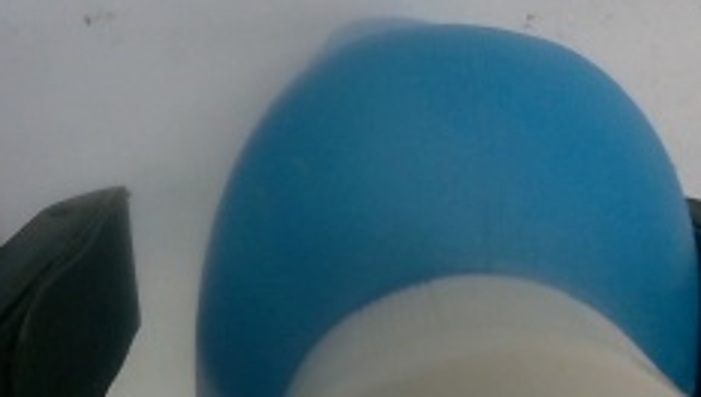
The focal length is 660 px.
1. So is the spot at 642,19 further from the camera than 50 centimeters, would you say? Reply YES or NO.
NO
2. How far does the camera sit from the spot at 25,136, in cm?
Somewhere near 22.2 centimeters.
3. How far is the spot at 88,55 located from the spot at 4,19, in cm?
3.1 centimeters
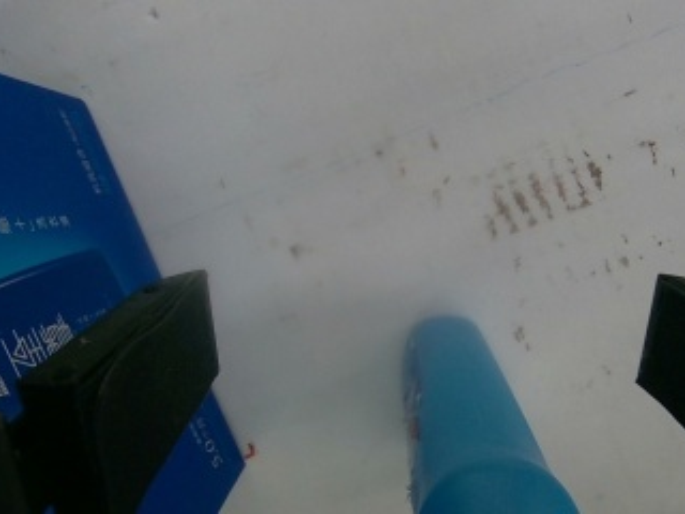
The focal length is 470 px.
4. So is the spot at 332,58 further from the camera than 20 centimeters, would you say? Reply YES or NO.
YES
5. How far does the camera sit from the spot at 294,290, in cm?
Somewhere near 28.7 centimeters.
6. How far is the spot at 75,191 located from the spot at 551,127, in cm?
25.7 centimeters
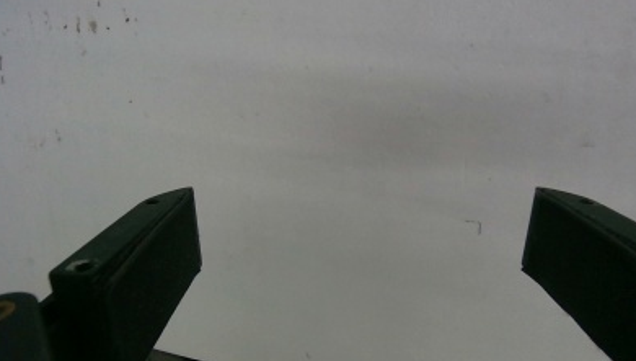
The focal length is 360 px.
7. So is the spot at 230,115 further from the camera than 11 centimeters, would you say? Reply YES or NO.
YES
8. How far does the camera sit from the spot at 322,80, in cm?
Somewhere near 16.4 centimeters.
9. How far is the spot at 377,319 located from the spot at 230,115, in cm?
12.5 centimeters
